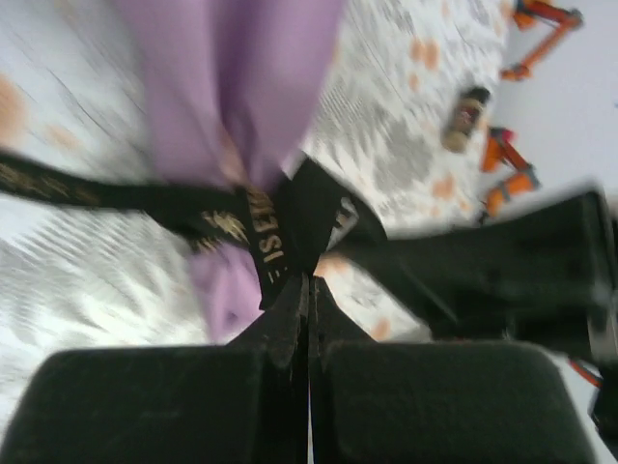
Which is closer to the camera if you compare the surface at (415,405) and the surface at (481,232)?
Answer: the surface at (415,405)
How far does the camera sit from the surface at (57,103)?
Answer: 9.1 inches
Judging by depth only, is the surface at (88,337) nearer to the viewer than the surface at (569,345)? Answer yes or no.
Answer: no
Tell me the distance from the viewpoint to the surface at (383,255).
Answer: 7.6 inches
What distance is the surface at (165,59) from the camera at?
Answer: 8.3 inches
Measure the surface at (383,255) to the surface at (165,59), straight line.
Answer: 6.4 inches
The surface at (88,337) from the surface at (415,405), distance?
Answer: 12.0 inches
